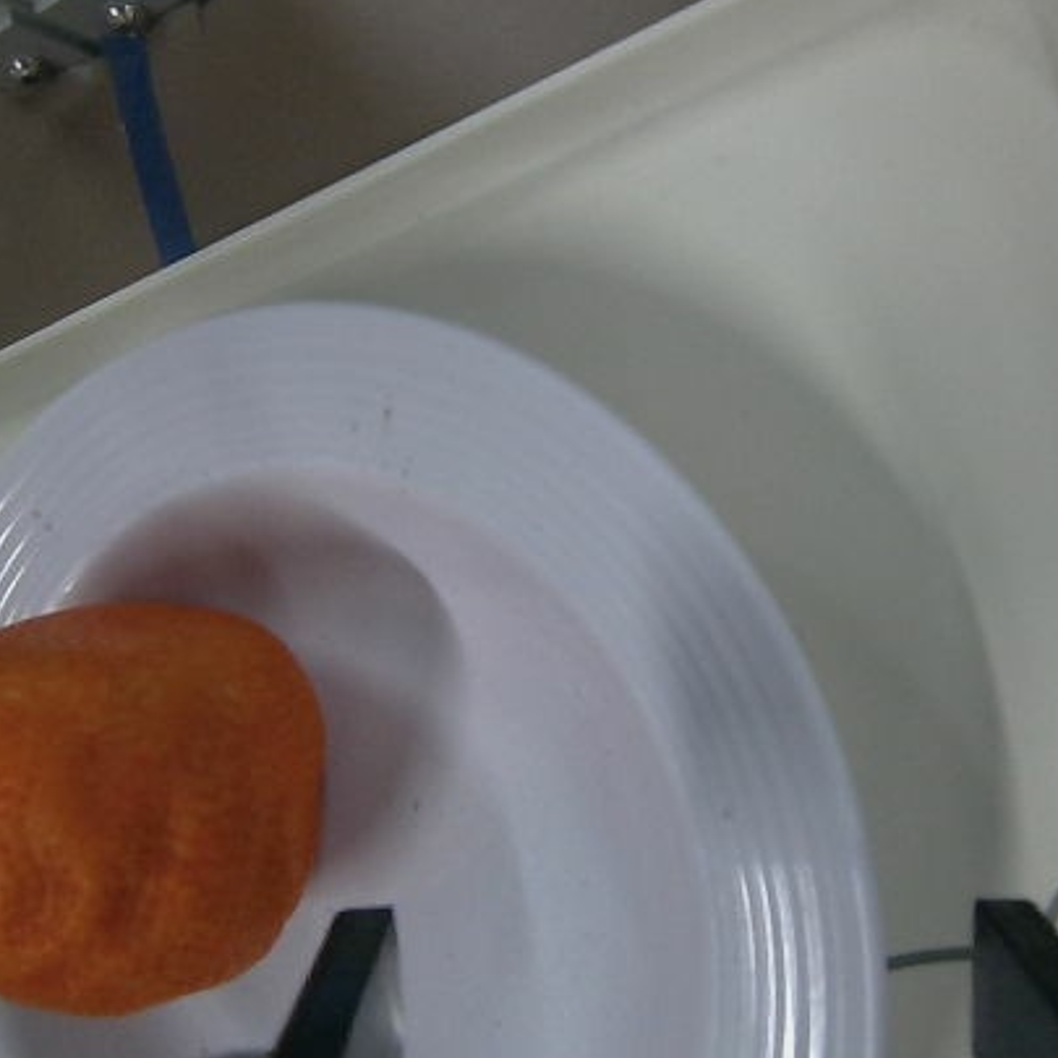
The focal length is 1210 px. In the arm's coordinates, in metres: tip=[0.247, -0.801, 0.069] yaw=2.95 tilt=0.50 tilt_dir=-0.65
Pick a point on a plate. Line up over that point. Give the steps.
Plate: at (589, 782)
Going straight down, the gripper lands at: (793, 892)
Gap right in the image ≈ -0.041 m
Gap up in the image ≈ 0.017 m
Image right, in the arm's axes = (cos(yaw), sin(yaw)) = (cos(2.95), sin(2.95)) = (-0.982, 0.190)
Image up, in the arm's axes = (-sin(yaw), cos(yaw)) = (-0.190, -0.982)
Move = gap right × image right + gap up × image up = -0.041 × (-0.982, 0.190) + 0.017 × (-0.190, -0.982) = (0.037, -0.024) m
New position = tip + move = (0.247, -0.801) + (0.037, -0.024) = (0.284, -0.825) m
Length of the move = √(0.037² + (-0.024)²) = 0.044 m
Already lined up (within 0.02 m)? 0.044 ≥ 0.02, so no
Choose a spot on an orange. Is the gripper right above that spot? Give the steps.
Orange: at (118, 756)
Going straight down, the gripper lands at: (793, 892)
Gap right in the image ≈ -0.105 m
Gap up in the image ≈ 0.025 m
Image right, in the arm's axes = (cos(yaw), sin(yaw)) = (cos(2.95), sin(2.95)) = (-0.982, 0.190)
Image up, in the arm's axes = (-sin(yaw), cos(yaw)) = (-0.190, -0.982)
Move = gap right × image right + gap up × image up = -0.105 × (-0.982, 0.190) + 0.025 × (-0.190, -0.982) = (0.098, -0.044) m
New position = tip + move = (0.247, -0.801) + (0.098, -0.044) = (0.345, -0.845) m
Length of the move = √(0.098² + (-0.044)²) = 0.107 m
Lined up (within 0.02 m)? 0.107 ≥ 0.02, so no
